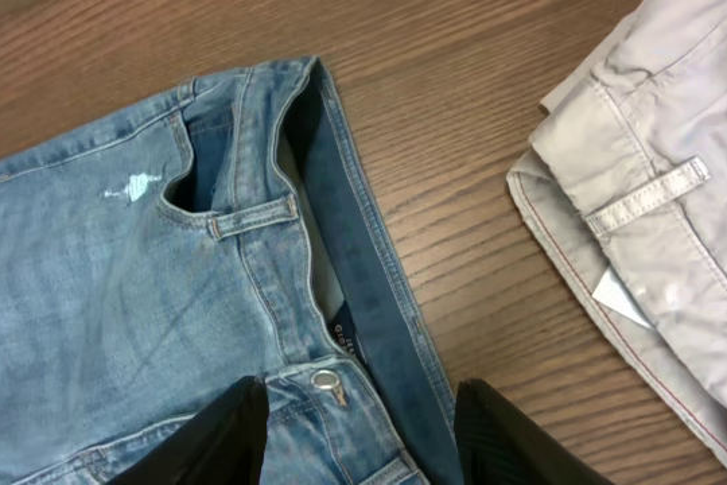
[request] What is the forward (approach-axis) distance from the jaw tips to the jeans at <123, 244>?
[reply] about 19.2 centimetres
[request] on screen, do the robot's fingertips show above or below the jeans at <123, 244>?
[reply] below
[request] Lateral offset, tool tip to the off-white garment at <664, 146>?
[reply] 14.0 centimetres to the right
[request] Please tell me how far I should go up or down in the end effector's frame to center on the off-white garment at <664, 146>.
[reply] 2.8 centimetres up
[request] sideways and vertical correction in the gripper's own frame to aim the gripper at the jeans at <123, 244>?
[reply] 16.0 centimetres to the left, 5.3 centimetres down
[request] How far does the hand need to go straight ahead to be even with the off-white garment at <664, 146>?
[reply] about 13.0 centimetres
